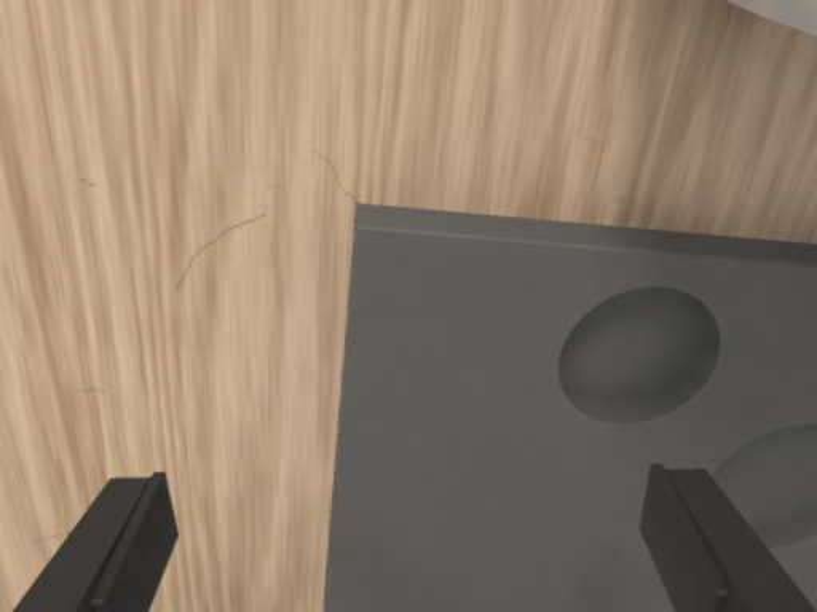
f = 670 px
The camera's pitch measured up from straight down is 29 deg.
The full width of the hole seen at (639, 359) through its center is 0.033 meters.
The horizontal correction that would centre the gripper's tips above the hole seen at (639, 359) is 0.048 meters.
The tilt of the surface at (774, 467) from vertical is 90 deg.
